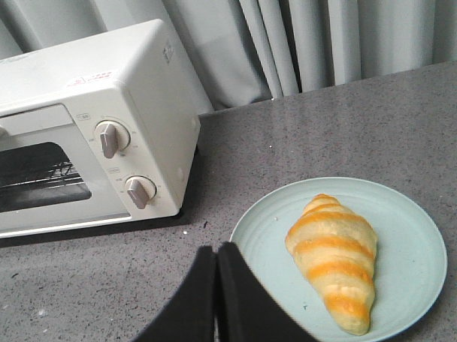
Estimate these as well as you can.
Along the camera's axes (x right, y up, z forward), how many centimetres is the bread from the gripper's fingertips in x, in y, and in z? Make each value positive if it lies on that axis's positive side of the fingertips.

10.1, -3.3, 22.0

